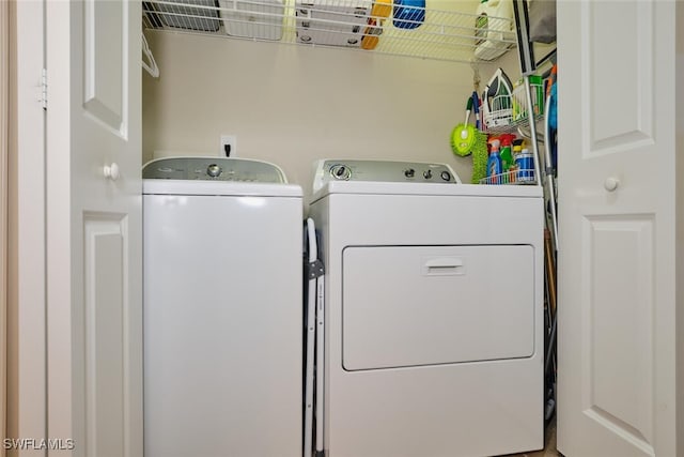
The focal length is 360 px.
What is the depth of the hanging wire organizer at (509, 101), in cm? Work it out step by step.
Edge pixels: (501, 68), (501, 133)
Real size ≈ 26.3 cm
Size in the image = 133 − 68 = 65 px
Depth = focal length × real size ÷ size in the image = 360 × 26.3 ÷ 65 = 145.7 cm
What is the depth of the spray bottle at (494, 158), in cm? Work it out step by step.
Edge pixels: (495, 138), (495, 183)
Real size ≈ 20.5 cm
Size in the image = 183 − 138 = 45 px
Depth = focal length × real size ÷ size in the image = 360 × 20.5 ÷ 45 = 164.0 cm
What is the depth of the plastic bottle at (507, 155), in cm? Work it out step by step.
Edge pixels: (507, 133), (507, 171)
Real size ≈ 16.7 cm
Size in the image = 171 − 133 = 38 px
Depth = focal length × real size ÷ size in the image = 360 × 16.7 ÷ 38 = 158.2 cm
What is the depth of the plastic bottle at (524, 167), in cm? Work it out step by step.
Edge pixels: (524, 148), (526, 182)
Real size ≈ 13.0 cm
Size in the image = √((526 − 524)² + (182 − 148)²) = 34 px
Depth = focal length × real size ÷ size in the image = 360 × 13.0 ÷ 34 = 137.6 cm
